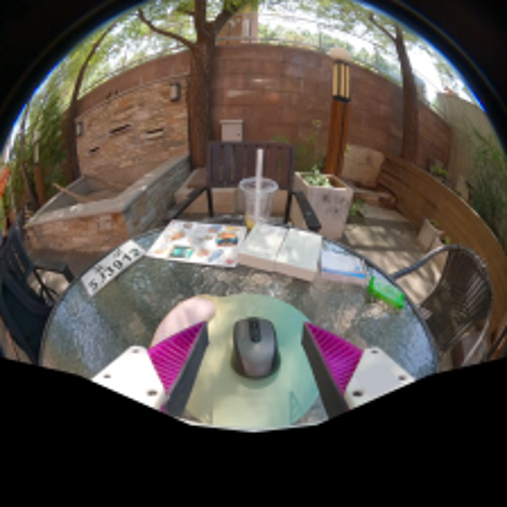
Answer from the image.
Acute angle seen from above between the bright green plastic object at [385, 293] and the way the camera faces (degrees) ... 56
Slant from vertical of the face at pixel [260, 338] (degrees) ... 77
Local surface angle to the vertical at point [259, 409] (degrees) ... 89
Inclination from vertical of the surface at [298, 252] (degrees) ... 88
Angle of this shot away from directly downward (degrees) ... 51
